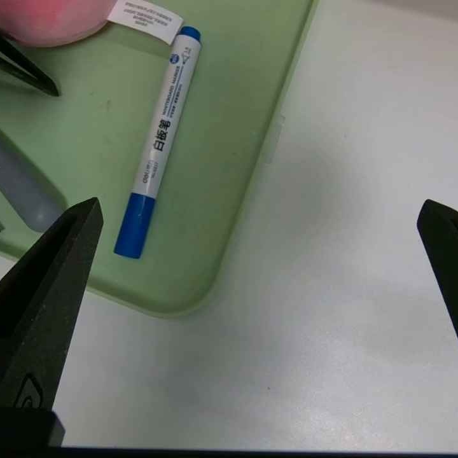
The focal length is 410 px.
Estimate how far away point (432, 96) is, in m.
0.245
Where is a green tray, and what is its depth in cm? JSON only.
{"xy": [76, 131], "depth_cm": 27.1}
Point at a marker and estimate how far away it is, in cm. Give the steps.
Position in the image: (186, 45)
Edges: (126, 256), (192, 27)
Size in pixels = √((192 - 126)² + (256 - 27)²) = 238 px
True size ≈ 14.4 cm
Depth = focal length × true size / size in pixels = 410 × 14.4 / 238 = 24.8 cm
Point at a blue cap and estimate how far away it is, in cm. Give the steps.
Position in the image: (130, 242)
Edges: (126, 256), (143, 195)
Size in pixels = √((143 - 126)² + (256 - 195)²) = 63 px
True size ≈ 3.8 cm
Depth = focal length × true size / size in pixels = 410 × 3.8 / 63 = 24.7 cm
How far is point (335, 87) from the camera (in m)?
0.253
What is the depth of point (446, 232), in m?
0.099
